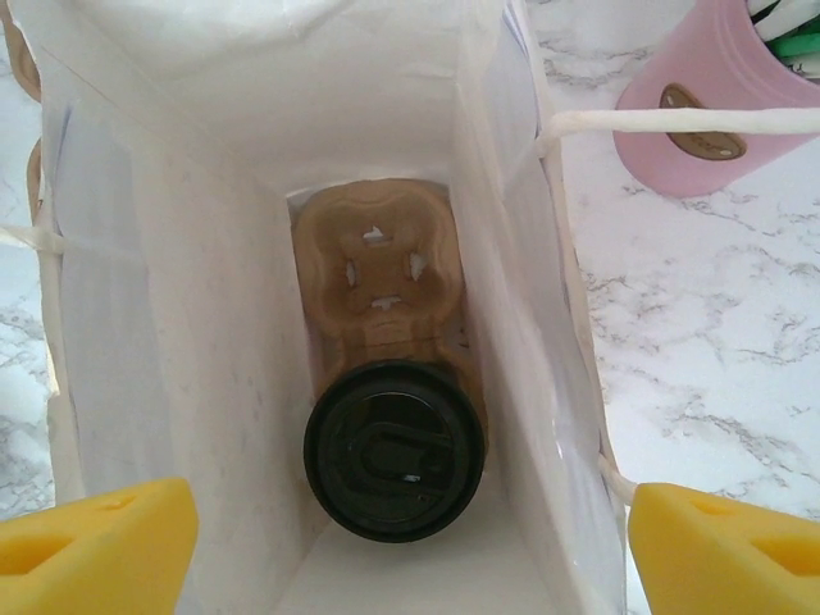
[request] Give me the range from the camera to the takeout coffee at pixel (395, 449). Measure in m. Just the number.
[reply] 0.235
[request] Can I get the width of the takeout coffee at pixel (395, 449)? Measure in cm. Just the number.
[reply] 8.6
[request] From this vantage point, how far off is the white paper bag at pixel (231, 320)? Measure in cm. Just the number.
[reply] 21.8
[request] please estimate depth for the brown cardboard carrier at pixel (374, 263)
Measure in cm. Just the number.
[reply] 37.5
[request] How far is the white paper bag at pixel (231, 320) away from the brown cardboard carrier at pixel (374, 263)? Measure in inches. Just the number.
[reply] 6.7
